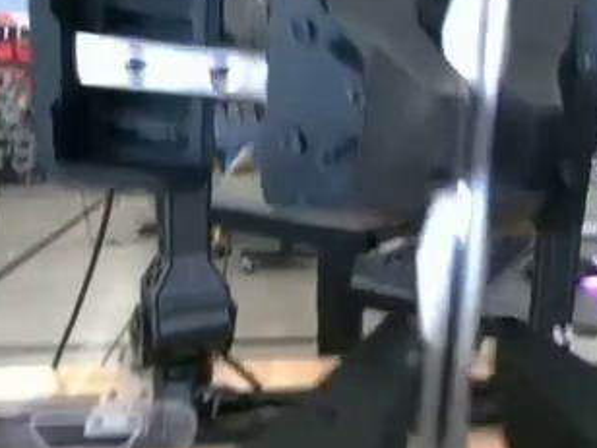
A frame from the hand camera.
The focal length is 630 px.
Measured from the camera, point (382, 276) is 846 mm away.
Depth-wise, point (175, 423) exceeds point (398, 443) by 522 mm.
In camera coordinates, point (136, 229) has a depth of 4851 mm.
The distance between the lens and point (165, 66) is 167 mm.
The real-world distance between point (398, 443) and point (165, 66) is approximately 123 mm.
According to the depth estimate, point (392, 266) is 838 mm from the camera.
